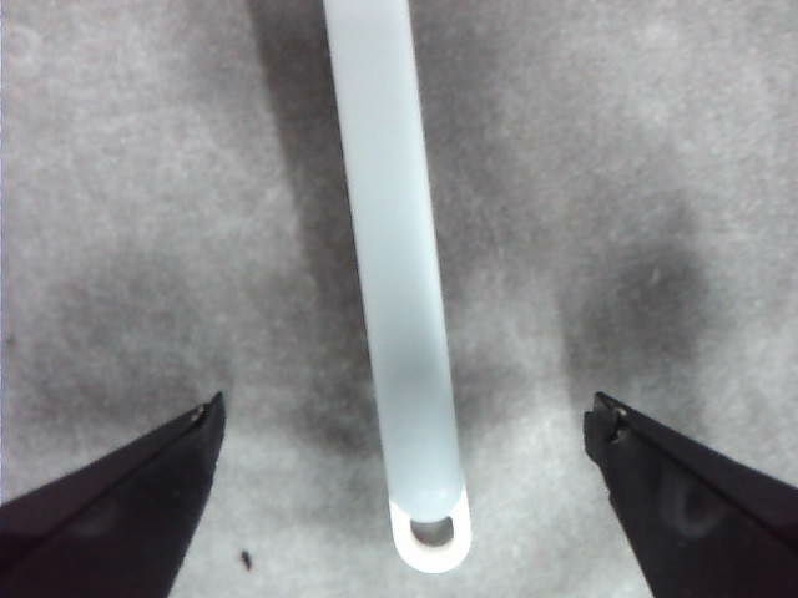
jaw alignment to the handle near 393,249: left by 0.3 centimeters and up by 3.8 centimeters
